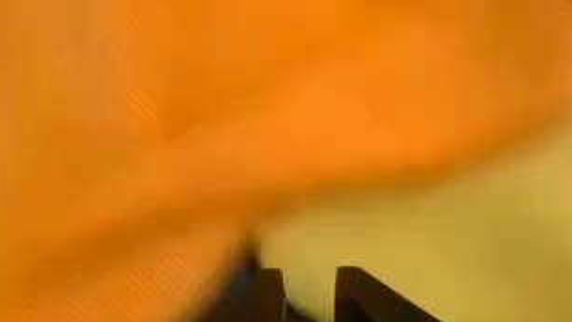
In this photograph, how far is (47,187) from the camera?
17.1 cm

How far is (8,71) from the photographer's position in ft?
0.599

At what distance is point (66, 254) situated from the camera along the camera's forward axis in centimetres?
16.6

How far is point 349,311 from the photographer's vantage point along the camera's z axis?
92mm

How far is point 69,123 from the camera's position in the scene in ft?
0.583

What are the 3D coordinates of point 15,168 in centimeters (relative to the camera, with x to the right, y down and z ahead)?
(-7.9, 0.2, 17.2)

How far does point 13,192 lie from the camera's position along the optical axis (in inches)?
6.66

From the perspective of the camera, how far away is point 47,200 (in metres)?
0.169

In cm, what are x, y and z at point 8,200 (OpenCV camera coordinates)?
(-8.0, 1.1, 16.8)

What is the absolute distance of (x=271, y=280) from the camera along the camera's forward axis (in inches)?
3.89

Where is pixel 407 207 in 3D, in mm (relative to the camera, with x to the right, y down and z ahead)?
(35, 14, 181)

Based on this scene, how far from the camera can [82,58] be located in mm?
185
